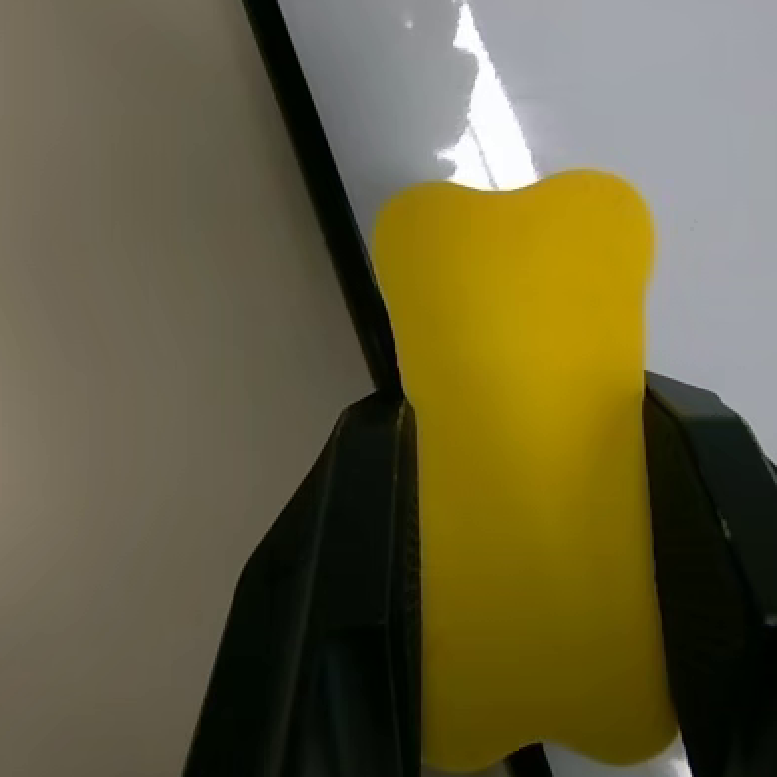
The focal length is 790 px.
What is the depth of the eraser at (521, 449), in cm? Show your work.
True span ≈ 6.0 cm
Endpoints: (510, 190), (535, 742)
Apparent span = sqrt((535 - 510)^2 + (742 - 190)^2) = 553 px
Depth = focal length * true span / apparent span = 790 * 6.0 / 553 = 8.6 cm
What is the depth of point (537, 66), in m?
0.118
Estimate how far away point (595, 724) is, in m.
0.078
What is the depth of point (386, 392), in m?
0.090
